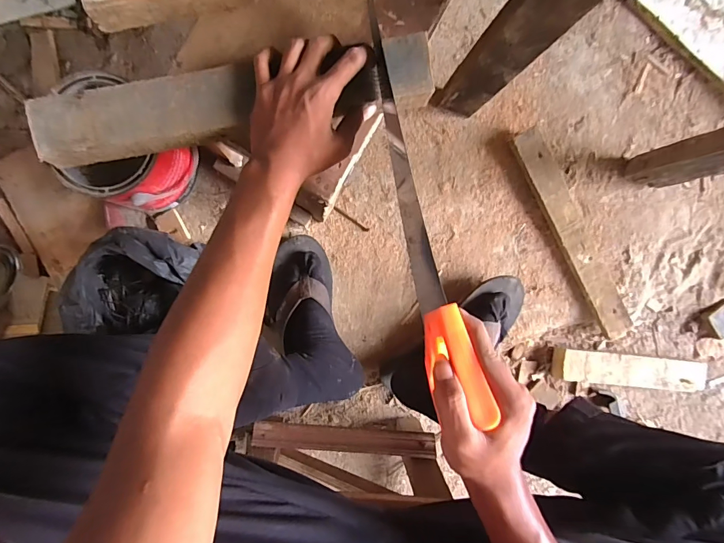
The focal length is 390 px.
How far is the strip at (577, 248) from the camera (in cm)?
65.6
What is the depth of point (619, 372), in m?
0.69
